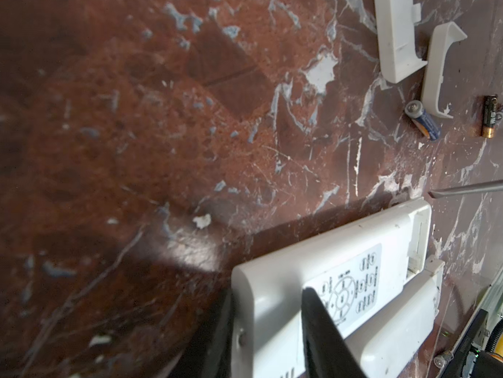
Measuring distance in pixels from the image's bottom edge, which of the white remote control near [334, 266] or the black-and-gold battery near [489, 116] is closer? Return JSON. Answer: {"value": "the white remote control"}
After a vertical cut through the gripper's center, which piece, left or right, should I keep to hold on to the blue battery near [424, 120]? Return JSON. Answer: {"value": "right"}
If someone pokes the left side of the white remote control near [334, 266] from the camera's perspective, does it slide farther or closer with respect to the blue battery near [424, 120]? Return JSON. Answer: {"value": "closer"}
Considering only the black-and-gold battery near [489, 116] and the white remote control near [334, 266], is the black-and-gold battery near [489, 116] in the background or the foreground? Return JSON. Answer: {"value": "the background"}
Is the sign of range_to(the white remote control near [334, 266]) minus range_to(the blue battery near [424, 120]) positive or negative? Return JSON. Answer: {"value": "negative"}
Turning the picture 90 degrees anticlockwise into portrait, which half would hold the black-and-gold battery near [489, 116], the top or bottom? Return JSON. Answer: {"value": "top"}
